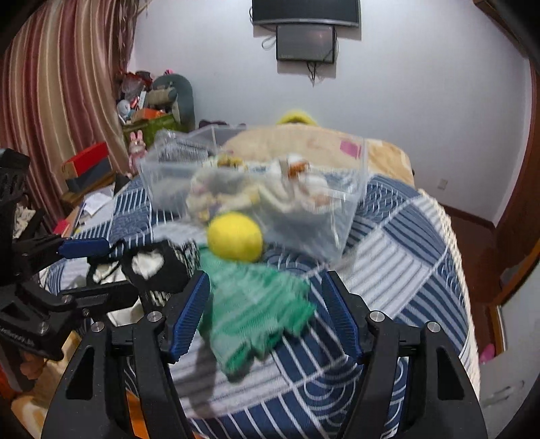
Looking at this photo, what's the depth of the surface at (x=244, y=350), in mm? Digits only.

97

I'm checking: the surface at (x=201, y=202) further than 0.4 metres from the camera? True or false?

false

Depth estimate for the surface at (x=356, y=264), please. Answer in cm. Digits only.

16.9

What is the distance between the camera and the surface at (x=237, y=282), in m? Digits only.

0.133

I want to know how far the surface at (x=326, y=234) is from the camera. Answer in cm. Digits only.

16.2

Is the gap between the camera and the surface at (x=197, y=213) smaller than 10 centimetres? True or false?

false

